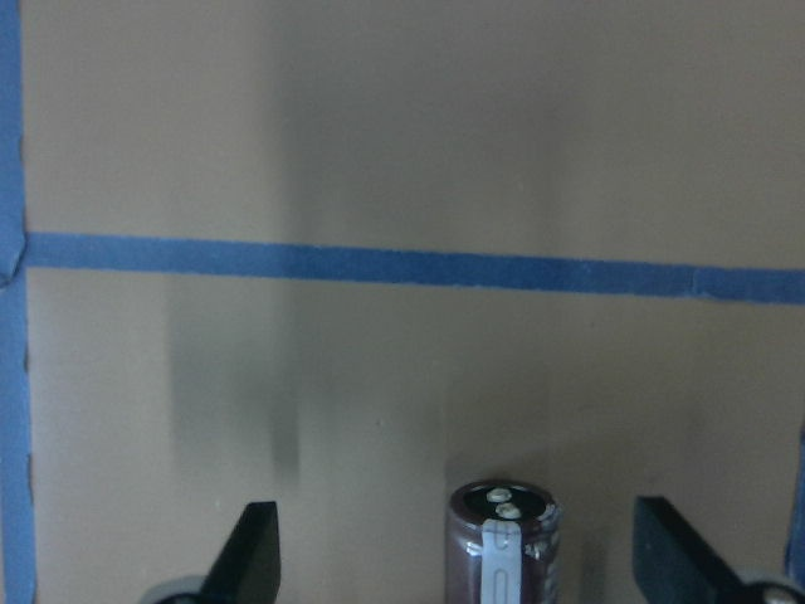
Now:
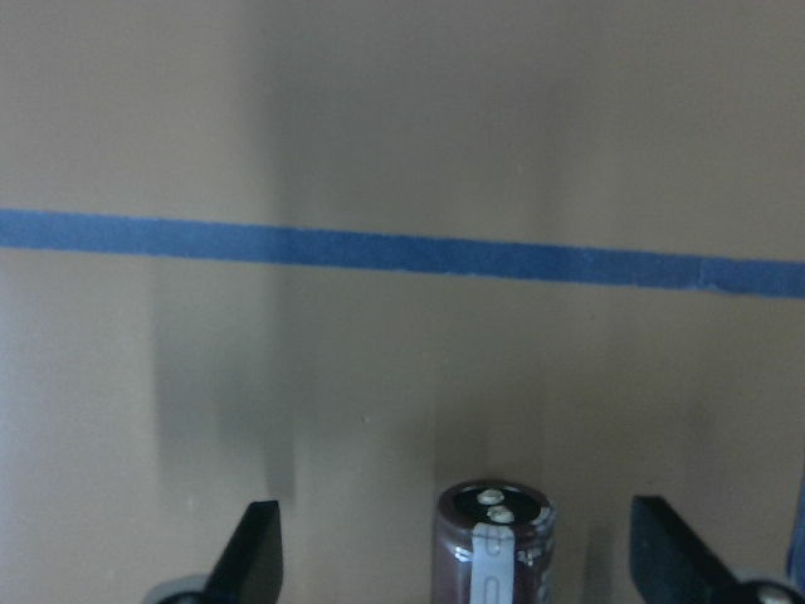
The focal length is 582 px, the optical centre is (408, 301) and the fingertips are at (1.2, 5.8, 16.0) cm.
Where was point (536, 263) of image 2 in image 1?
[537, 275]
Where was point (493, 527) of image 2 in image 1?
[501, 522]
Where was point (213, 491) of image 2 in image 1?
[238, 493]
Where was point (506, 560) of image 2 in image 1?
[513, 553]
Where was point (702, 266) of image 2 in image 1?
[695, 275]
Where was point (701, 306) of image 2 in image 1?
[694, 313]
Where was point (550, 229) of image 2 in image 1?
[550, 243]
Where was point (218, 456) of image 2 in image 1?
[242, 459]
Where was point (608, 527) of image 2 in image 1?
[611, 525]
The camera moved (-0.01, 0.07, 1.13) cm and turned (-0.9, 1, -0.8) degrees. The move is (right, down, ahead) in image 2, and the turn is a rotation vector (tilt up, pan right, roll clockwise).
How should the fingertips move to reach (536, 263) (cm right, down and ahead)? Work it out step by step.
Match in image 1: (537, 275)
Lens distortion: small
With the camera's turn undone = (537, 275) rotated by (0.9, -1, 0.8) degrees = (527, 268)
Parallax in x = 527 - 536 = -9 px, too small to triangulate
Estimated depth ~ 16.0 cm
Right of the camera = (x - centre x) * depth / focal length = (536 - 408) * 16.0 / 582 = 3.5 cm
Down from the camera = (y - centre y) * depth / focal length = (263 - 301) * 16.0 / 582 = -1.0 cm
From the fingertips = (right, down, depth) - fingertips = (3.5, -1.0, 16.0) - (1.2, 5.8, 16.0) = (2.3, -6.8, 0.0) cm
Between the fingers? no
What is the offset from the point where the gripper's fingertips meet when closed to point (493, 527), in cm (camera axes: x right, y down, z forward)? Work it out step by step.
Match in image 1: (501, 522)
Lens distortion: small, but the parallax is too slight for a reliable depth
Estimated depth ~ 14.4 cm
Right of the camera = (x - centre x) * depth / focal length = (493 - 408) * 14.4 / 582 = 2.1 cm
Down from the camera = (y - centre y) * depth / focal length = (527 - 301) * 14.4 / 582 = 5.6 cm
From the fingertips = (right, down, depth) - fingertips = (2.1, 5.6, 14.4) - (1.2, 5.8, 16.0) = (0.9, -0.2, -1.6) cm
Between the fingers? yes
